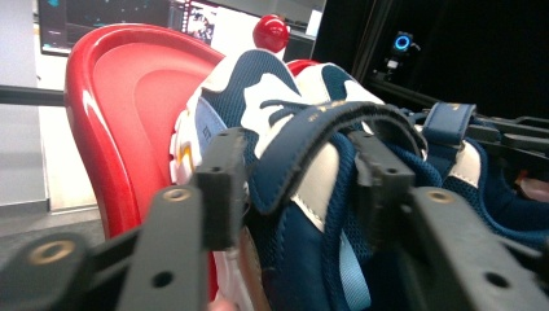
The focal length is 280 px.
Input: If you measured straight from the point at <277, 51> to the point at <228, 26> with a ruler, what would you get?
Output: Approximately 61.7 in.
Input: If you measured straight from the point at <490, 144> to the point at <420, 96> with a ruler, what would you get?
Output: Approximately 45.3 in.
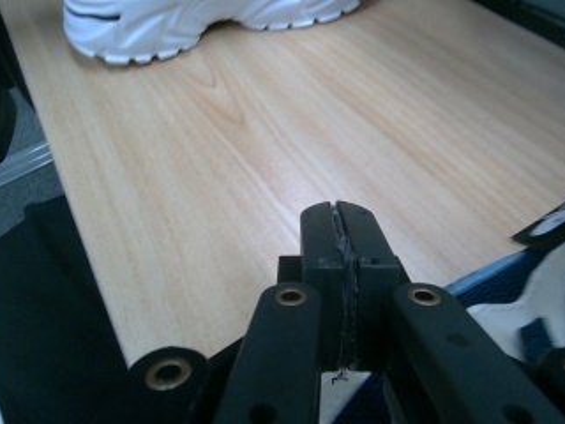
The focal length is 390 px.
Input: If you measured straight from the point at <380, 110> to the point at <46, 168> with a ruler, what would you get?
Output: Approximately 45.8 in.
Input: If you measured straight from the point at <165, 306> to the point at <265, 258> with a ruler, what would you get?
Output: Approximately 1.8 in.
